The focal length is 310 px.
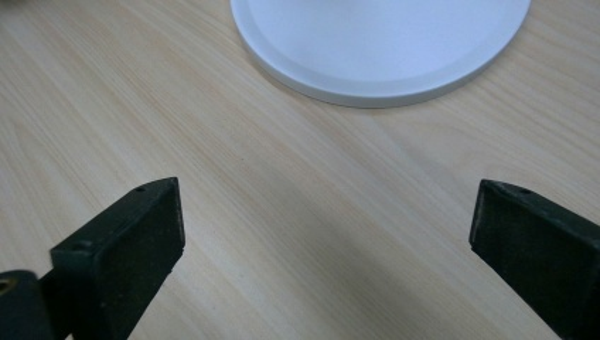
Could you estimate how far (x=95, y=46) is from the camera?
0.238 metres

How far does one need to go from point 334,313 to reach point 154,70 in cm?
20.4

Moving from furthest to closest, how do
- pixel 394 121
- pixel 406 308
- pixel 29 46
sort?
pixel 29 46 → pixel 394 121 → pixel 406 308

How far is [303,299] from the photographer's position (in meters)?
0.166

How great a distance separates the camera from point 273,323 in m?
0.163

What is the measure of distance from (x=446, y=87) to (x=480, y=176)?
0.057 m

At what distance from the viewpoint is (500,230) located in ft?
0.270

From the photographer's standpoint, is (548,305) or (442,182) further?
(442,182)

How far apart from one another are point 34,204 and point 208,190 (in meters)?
0.119

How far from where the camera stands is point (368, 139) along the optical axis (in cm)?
19.0

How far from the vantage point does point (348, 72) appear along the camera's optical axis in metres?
0.195

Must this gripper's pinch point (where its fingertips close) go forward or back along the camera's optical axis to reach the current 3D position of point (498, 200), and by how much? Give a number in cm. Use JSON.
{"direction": "back", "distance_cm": 3.0}

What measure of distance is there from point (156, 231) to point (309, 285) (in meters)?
0.112

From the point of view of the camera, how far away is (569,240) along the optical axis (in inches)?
2.48

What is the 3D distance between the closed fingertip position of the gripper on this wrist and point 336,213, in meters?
0.070

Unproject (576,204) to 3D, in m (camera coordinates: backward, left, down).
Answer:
(-0.167, -0.152, 0.019)

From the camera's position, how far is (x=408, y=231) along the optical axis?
0.171 meters

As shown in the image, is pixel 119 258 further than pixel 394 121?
No

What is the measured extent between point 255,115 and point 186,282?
0.361 feet

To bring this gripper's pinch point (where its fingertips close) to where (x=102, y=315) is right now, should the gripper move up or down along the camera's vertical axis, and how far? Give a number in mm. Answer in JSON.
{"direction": "down", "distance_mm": 21}

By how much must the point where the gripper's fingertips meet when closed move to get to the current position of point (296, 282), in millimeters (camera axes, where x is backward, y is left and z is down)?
(-56, 11, 55)

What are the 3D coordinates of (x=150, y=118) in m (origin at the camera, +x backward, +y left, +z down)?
(-0.212, 0.103, -0.035)

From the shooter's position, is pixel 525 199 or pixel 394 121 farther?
pixel 394 121

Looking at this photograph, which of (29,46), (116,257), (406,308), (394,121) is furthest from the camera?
(29,46)

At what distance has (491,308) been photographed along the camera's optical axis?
156 millimetres

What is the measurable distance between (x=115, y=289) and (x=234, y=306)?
119 millimetres

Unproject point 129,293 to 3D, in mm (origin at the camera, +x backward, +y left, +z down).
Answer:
(-65, 36, 27)
